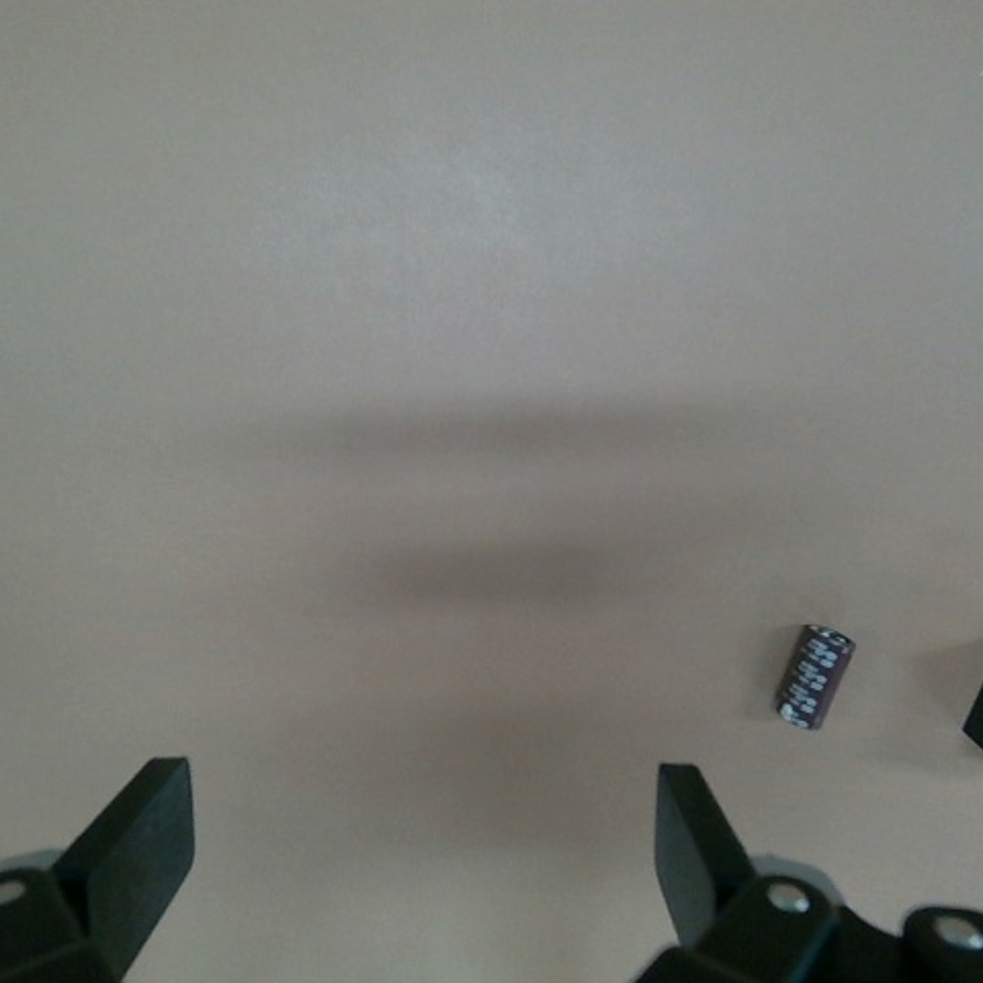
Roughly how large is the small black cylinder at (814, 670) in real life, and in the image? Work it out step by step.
Physical size ≈ 6.6 cm
Edges: (791, 724), (832, 630)
Size in pixels = √((832 − 791)² + (724 − 630)²) = 103 px
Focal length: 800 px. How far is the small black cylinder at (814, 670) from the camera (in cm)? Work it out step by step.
Depth = focal length × physical size / size in pixels = 800 × 6.6 / 103 = 51.3 cm
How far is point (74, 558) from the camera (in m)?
0.51
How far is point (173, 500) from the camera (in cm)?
50.0
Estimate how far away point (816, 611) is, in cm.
51.3
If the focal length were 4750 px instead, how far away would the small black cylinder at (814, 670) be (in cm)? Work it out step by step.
Depth = focal length × physical size / size in pixels = 4750 × 6.6 / 103 = 304.4 cm
